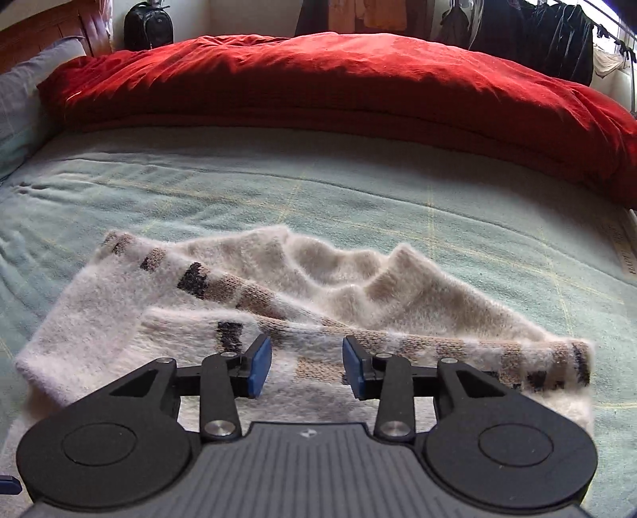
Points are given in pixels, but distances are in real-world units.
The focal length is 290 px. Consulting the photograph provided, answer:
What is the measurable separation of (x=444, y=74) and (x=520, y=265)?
33.0 cm

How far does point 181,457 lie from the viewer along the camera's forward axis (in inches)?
1.73

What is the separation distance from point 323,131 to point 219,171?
0.598 feet

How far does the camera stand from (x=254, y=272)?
23.6cm

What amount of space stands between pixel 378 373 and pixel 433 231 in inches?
9.24

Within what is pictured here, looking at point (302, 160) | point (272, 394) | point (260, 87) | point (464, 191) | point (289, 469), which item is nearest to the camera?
point (289, 469)

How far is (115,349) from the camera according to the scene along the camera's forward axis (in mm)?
187

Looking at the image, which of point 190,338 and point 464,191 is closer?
point 190,338

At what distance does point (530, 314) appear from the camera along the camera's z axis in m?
0.220

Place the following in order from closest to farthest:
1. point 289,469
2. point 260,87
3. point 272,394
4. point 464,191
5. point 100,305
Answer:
point 289,469, point 272,394, point 100,305, point 464,191, point 260,87

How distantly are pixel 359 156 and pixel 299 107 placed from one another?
155mm

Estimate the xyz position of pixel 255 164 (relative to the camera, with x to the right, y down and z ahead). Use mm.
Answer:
(-73, -152, 388)

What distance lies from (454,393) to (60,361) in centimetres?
26.0

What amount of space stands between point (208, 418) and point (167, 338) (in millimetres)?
148

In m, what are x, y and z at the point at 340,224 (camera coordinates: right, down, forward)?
(0.034, -0.052, 0.304)

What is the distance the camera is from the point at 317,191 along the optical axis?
337mm

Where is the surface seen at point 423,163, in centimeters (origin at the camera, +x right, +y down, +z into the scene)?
(16.3, -15.8, 38.1)

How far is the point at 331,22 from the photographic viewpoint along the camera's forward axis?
1046 mm

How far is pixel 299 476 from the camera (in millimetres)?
42

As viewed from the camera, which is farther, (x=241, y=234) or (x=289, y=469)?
(x=241, y=234)

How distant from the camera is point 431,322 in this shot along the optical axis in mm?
209

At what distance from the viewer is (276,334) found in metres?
0.191

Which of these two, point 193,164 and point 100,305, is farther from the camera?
point 193,164
